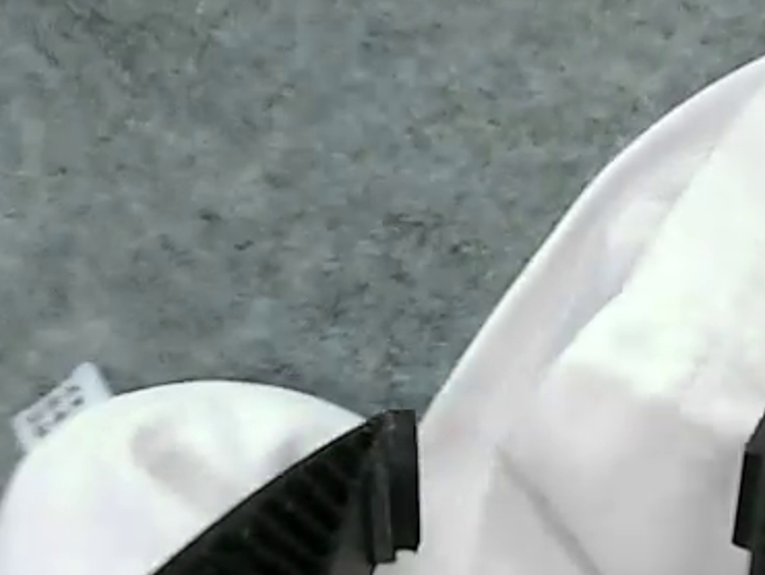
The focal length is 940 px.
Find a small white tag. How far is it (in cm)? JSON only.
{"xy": [58, 406], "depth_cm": 14.9}
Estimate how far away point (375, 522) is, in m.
0.117
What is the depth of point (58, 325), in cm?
14.8
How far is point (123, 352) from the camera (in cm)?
15.0
